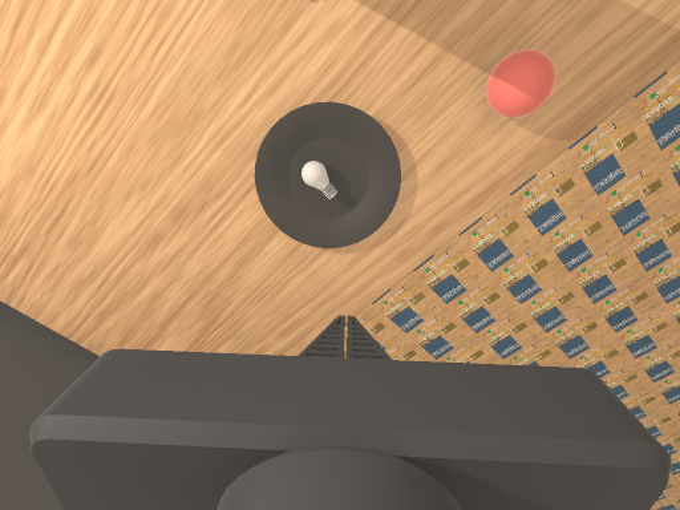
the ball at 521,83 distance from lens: 32.7 centimeters
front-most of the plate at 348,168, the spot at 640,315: the plate at 348,168
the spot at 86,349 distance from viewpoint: 55.9 centimeters
